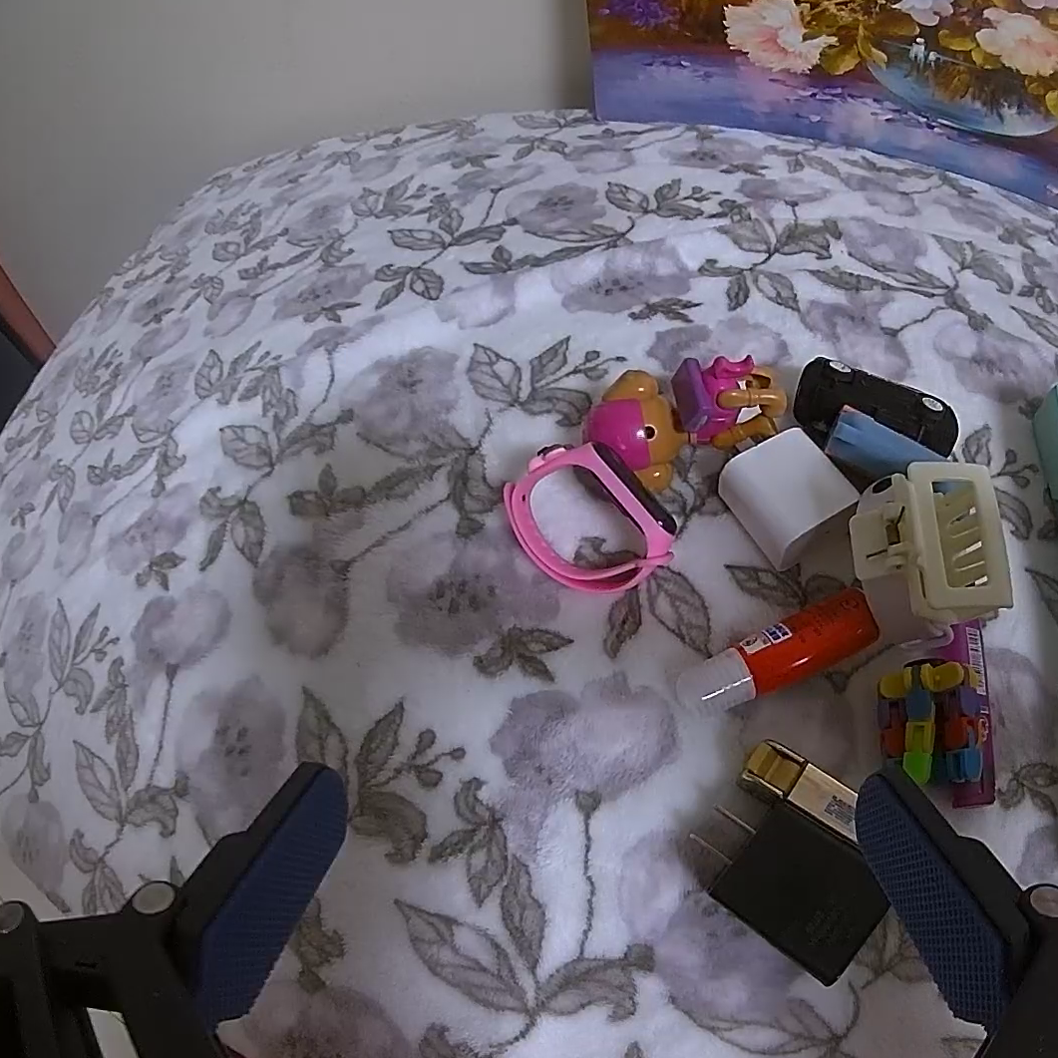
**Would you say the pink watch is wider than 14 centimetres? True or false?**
false

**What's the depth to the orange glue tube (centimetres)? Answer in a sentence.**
From the lens, the orange glue tube is about 20.1 centimetres away.

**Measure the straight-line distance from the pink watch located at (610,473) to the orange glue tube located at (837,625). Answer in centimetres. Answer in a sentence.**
The distance separating the pink watch located at (610,473) and the orange glue tube located at (837,625) is roughly 9.7 centimetres.

